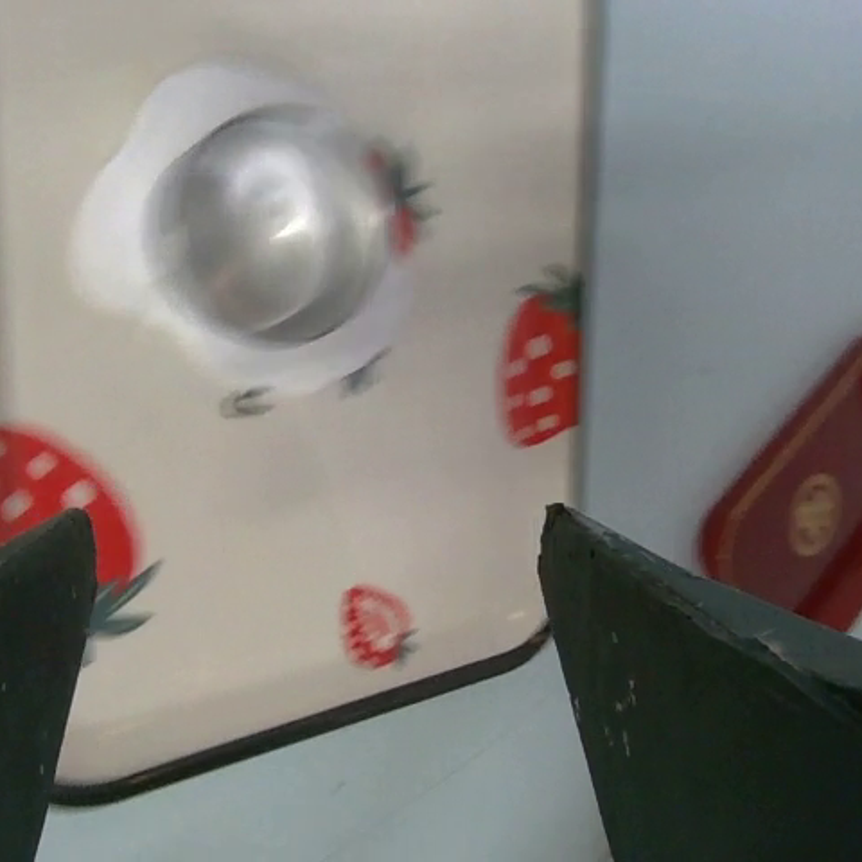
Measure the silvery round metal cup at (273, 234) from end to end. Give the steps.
Actual span ≈ 8.1 cm
Opposite edges: (273, 108), (273, 343)
Span in the image = 343 - 108 = 235 px
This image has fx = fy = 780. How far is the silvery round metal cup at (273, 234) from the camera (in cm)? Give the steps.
Distance from the camera = focal length × actual span / span in the image = 780 × 8.1 / 235 = 26.9 cm
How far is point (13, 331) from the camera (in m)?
0.235
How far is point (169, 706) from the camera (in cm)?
27.7
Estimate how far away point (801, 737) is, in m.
0.070
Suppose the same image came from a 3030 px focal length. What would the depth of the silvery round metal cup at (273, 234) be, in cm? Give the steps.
Distance from the camera = focal length × actual span / span in the image = 3030 × 8.1 / 235 = 104.4 cm
